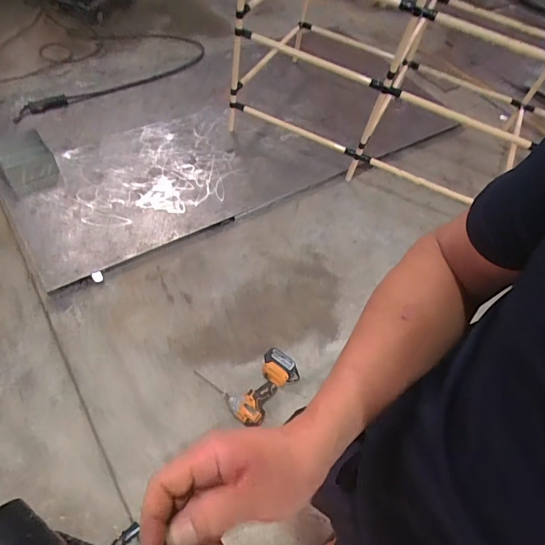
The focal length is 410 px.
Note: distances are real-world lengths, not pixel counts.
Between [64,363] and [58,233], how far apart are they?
2.080 feet

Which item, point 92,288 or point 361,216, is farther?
point 361,216

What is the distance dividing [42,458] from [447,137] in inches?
105.96

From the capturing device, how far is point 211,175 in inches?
79.40

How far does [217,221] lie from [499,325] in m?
1.620

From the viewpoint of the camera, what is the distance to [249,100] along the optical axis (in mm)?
2485

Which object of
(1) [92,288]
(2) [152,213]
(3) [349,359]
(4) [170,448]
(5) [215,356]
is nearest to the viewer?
(3) [349,359]

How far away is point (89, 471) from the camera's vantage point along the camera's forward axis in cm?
123.9

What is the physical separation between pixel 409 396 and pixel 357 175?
1.902 meters

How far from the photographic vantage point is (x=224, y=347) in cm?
151.6

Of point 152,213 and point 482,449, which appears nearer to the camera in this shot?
point 482,449

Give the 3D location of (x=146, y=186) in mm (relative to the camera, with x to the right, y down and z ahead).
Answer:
(-617, -419, 2012)

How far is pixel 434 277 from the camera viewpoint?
1.237 ft

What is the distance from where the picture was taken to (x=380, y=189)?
7.024 ft

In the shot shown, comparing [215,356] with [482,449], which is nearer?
[482,449]

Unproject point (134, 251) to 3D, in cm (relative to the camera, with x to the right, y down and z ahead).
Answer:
(-58.3, -8.8, 172.9)

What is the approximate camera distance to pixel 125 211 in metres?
1.887

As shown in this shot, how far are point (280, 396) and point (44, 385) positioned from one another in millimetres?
799

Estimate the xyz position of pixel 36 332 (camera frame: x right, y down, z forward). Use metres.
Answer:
(-0.868, 0.220, 1.510)

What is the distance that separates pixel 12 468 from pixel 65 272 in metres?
0.742

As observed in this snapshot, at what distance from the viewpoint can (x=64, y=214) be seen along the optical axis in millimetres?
1868

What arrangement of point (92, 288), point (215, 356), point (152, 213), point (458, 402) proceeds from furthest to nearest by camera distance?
point (152, 213) > point (92, 288) > point (215, 356) > point (458, 402)

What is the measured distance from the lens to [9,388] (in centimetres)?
139.4
